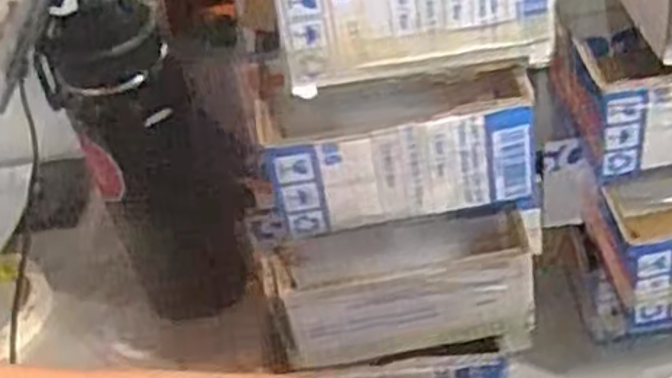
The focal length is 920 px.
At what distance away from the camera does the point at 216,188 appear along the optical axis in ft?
2.102

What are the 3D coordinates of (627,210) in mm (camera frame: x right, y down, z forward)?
(203, 15, 630)

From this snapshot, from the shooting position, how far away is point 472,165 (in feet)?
1.696

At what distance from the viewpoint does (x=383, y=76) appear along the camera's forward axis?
0.509 meters

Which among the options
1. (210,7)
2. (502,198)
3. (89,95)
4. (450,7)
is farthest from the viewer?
(210,7)

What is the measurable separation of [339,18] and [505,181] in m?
0.137

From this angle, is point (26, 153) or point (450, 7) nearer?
point (450, 7)

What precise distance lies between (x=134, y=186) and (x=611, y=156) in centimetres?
32.5

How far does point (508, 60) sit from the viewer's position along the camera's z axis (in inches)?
20.11

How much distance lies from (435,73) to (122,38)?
195mm

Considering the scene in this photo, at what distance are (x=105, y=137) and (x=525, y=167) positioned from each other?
10.93 inches

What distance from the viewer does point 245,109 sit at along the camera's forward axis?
0.592 metres

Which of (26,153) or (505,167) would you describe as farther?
(26,153)

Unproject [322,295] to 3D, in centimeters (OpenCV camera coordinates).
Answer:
(-0.7, 6.1, 53.8)

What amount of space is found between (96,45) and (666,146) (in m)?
0.352

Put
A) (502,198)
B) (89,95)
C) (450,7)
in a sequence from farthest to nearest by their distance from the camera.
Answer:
1. (89,95)
2. (502,198)
3. (450,7)

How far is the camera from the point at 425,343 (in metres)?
0.576

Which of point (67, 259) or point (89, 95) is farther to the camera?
point (67, 259)

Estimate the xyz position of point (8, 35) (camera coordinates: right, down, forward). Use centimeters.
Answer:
(-30.5, -14.4, 88.1)

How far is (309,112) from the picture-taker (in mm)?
587

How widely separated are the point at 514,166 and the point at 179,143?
0.742 ft

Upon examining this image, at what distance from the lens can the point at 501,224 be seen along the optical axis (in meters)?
0.587

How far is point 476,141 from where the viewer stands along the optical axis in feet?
1.666
